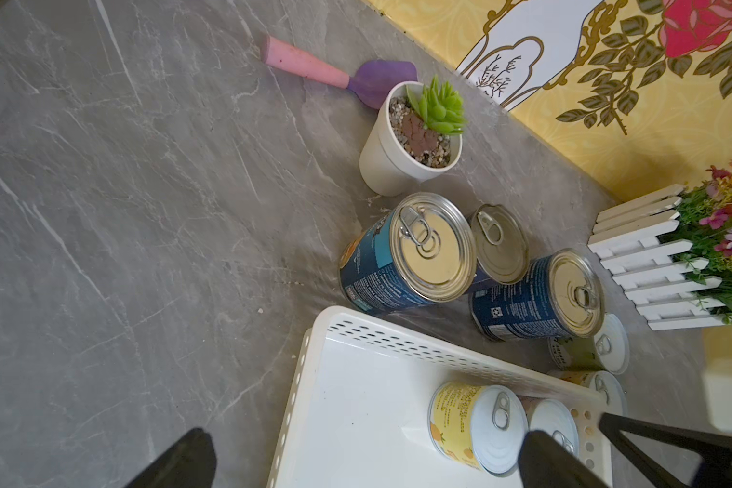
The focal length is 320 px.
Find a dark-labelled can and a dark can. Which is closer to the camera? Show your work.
Dark-labelled can: pixel (408, 262), depth ≈ 25.0 cm
Dark can: pixel (501, 248), depth ≈ 30.3 cm
Comparison: 25.0 < 30.3
Closer: dark-labelled can
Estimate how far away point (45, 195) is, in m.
0.25
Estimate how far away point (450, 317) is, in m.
0.39
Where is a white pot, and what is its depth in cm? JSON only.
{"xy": [389, 170], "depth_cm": 33.2}
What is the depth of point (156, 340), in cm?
25.7
